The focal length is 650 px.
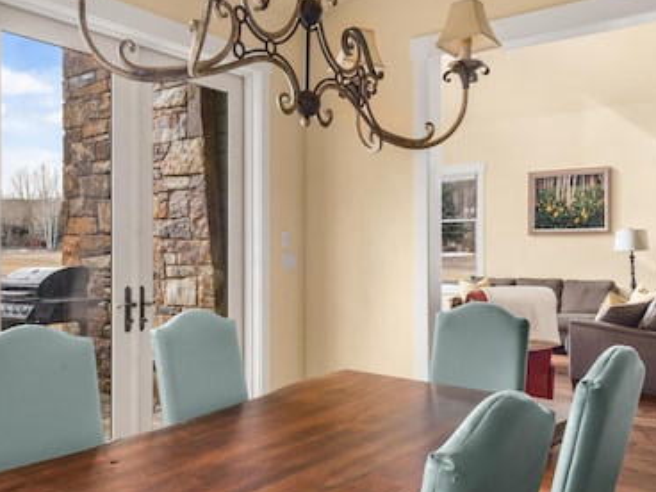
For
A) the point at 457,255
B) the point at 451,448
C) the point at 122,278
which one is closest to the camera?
the point at 451,448

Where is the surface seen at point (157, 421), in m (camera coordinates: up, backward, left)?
(-0.92, -3.34, 0.89)

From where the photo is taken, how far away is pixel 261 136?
3.80 metres

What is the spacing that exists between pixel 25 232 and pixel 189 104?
1.22 m

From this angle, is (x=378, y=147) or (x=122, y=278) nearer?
(x=378, y=147)

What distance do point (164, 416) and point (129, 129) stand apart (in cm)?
169

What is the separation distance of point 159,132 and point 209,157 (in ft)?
1.11

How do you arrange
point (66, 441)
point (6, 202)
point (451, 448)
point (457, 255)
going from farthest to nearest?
1. point (457, 255)
2. point (6, 202)
3. point (66, 441)
4. point (451, 448)

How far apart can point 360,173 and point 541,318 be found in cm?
312

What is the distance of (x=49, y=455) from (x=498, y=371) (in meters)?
1.57

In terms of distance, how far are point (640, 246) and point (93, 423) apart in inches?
272

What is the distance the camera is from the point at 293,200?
4.02 meters

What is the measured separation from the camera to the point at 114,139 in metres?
3.13

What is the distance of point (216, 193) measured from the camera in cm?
366

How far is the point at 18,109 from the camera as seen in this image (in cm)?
273

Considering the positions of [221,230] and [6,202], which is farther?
[221,230]

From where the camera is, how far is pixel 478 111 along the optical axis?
28.1ft

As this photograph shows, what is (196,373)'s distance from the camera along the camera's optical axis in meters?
2.12

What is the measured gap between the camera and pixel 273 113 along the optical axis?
12.7 ft

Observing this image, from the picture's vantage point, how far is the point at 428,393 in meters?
2.23

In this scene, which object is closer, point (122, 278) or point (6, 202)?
point (6, 202)

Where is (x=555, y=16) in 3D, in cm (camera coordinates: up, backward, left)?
(111, -325, -110)

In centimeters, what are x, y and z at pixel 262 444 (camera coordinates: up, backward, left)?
(-51, -166, 17)
